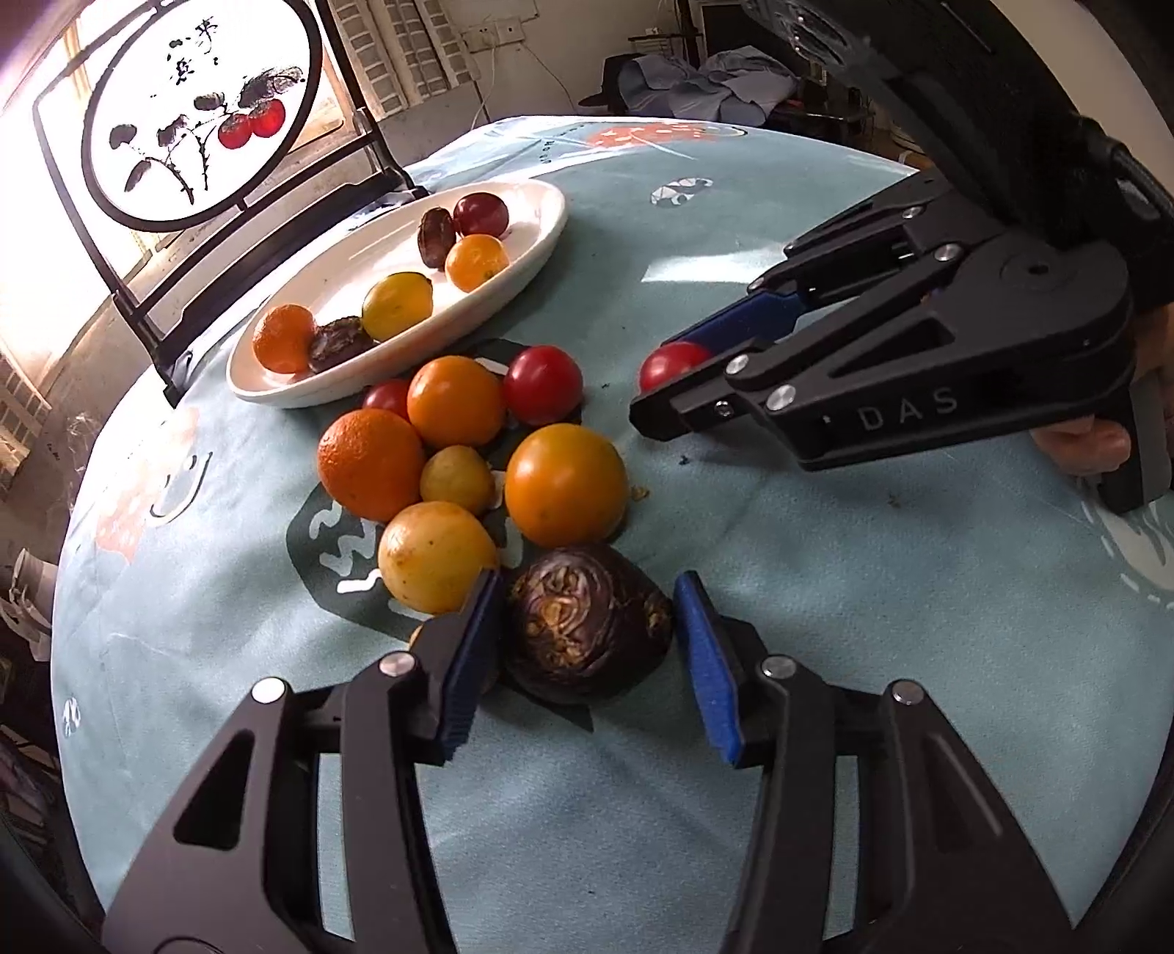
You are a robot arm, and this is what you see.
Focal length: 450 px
farthest of the dark fruit and the plate ... the plate
